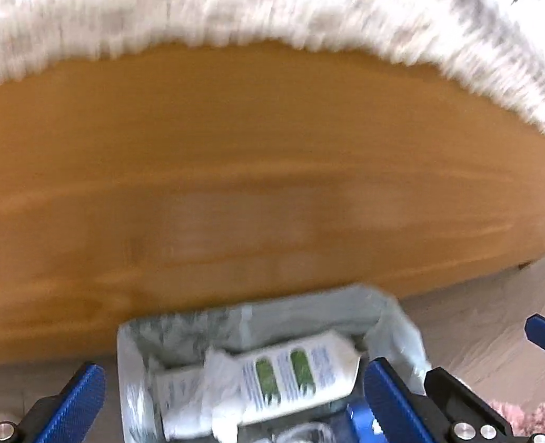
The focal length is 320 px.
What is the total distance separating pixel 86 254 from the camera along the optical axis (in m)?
0.154

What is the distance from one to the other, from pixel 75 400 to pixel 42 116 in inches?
3.71

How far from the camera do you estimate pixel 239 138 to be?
0.127 meters

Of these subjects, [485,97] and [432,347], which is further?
[432,347]

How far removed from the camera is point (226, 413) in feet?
0.889

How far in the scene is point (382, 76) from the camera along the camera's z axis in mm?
117

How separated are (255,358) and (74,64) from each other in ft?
0.978

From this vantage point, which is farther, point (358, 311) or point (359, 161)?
point (358, 311)

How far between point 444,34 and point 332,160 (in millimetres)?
82

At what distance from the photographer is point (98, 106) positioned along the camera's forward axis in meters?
0.093

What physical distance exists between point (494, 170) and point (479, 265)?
0.995 ft

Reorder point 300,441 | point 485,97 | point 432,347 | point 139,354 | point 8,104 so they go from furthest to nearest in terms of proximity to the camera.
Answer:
point 432,347
point 300,441
point 139,354
point 485,97
point 8,104

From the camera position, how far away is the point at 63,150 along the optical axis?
10.1cm

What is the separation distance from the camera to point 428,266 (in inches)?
13.79

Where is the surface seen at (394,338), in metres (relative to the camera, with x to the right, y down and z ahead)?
(0.118, 0.106, 0.278)

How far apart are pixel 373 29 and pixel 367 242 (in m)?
0.172

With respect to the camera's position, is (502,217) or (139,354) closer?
(139,354)

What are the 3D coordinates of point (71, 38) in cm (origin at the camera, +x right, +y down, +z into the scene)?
(-5.5, -5.7, 7.1)

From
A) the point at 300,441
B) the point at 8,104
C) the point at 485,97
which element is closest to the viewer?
the point at 8,104

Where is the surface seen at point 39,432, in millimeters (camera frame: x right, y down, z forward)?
(-58, 51, 53)

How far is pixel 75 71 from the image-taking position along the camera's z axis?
0.261ft

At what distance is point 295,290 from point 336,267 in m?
0.044

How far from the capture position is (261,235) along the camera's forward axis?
19.1 cm
